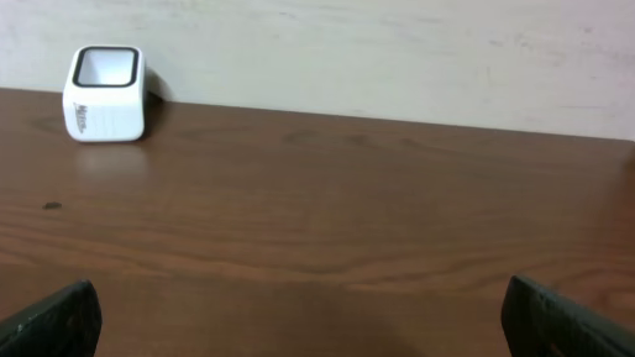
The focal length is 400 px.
What's the depth to the spot at pixel <289, 283> (inches)? Roughly is fine.
12 inches

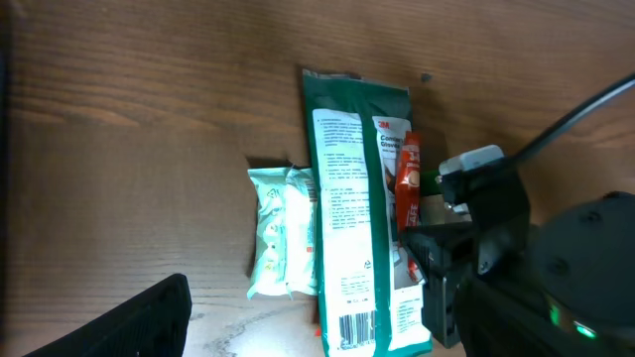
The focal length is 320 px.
What's the depth to the spot at pixel <141, 296> (inches)? Roughly is fine.
3 inches

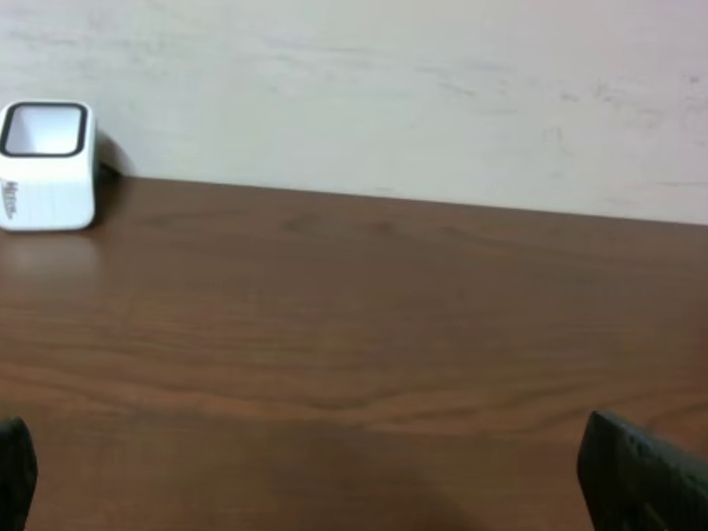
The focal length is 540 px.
What's the depth to the spot at pixel <222, 346> (inches)? Roughly is fine.
14 inches

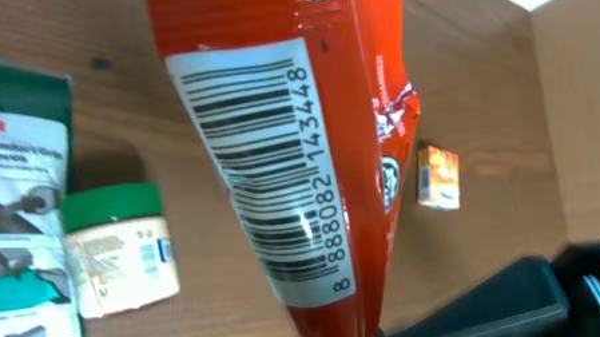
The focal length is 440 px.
What's the depth to the spot at pixel <362, 170> (inches)? Roughly is fine.
3 inches

